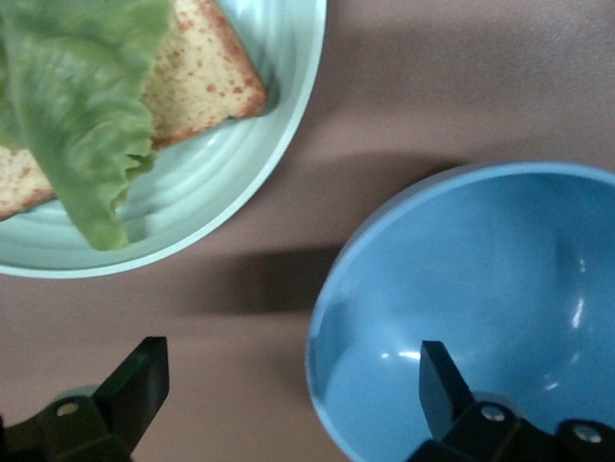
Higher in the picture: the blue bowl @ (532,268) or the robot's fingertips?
the blue bowl @ (532,268)
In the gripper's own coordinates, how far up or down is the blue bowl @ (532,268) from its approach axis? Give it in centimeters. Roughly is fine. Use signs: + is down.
-3
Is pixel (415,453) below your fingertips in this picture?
yes
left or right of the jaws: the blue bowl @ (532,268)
right
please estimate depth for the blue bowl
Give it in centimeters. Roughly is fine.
19
